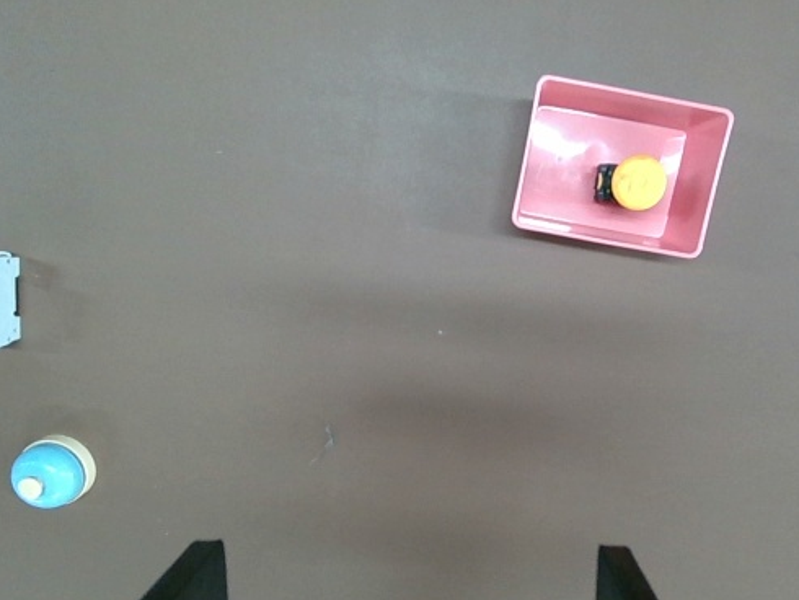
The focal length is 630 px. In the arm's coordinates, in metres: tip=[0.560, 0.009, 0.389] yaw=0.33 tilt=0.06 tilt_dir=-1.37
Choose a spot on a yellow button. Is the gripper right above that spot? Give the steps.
Yellow button: at (638, 181)
Going straight down, the gripper lands at: (445, 320)
Gap right in the image ≈ 0.140 m
Gap up in the image ≈ 0.112 m
Image right, in the arm's axes = (cos(yaw), sin(yaw)) = (cos(0.33), sin(0.33)) = (0.946, 0.324)
Image up, in the arm's axes = (-sin(yaw), cos(yaw)) = (-0.324, 0.946)
Move = gap right × image right + gap up × image up = 0.140 × (0.946, 0.324) + 0.112 × (-0.324, 0.946) = (0.096, 0.151) m
Target = tip + move = (0.560, 0.009) + (0.096, 0.151) = (0.656, 0.160) m
Length of the move = √(0.096² + 0.151²) = 0.179 m
Lined up (within 0.02 m)? 0.179 ≥ 0.02, so no
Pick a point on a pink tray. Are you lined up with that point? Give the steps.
Pink tray: at (587, 124)
Going straight down, the gripper lands at: (445, 320)
Gap right in the image ≈ 0.119 m
Gap up in the image ≈ 0.162 m
Image right, in the arm's axes = (cos(yaw), sin(yaw)) = (cos(0.33), sin(0.33)) = (0.946, 0.324)
Image up, in the arm's axes = (-sin(yaw), cos(yaw)) = (-0.324, 0.946)
Move = gap right × image right + gap up × image up = 0.119 × (0.946, 0.324) + 0.162 × (-0.324, 0.946) = (0.060, 0.192) m
Target = tip + move = (0.560, 0.009) + (0.060, 0.192) = (0.620, 0.201) m
Length of the move = √(0.060² + 0.192²) = 0.201 m
Lined up (within 0.02 m)? 0.201 ≥ 0.02, so no
